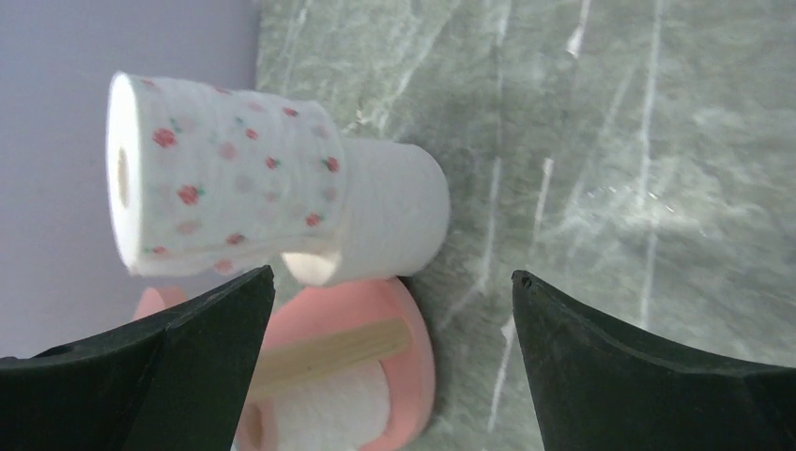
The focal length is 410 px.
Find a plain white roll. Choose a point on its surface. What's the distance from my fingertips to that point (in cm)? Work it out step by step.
Where the fingertips would meet: pixel (389, 274), depth ≈ 14.9 cm
Plain white roll: pixel (385, 244), depth ≈ 29.7 cm
Ahead = object depth - fingertip depth = 29.7 - 14.9 = 14.8 cm
Right of the fingertips ≈ -0.9 cm
Down from the fingertips ≈ -0.3 cm
Distance = √(ahead² + right² + down²) = √(14.8² + (-0.9)² + (-0.3)²) = 14.8 cm
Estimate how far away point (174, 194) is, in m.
0.198
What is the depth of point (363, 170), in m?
0.272
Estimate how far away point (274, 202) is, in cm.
23.3
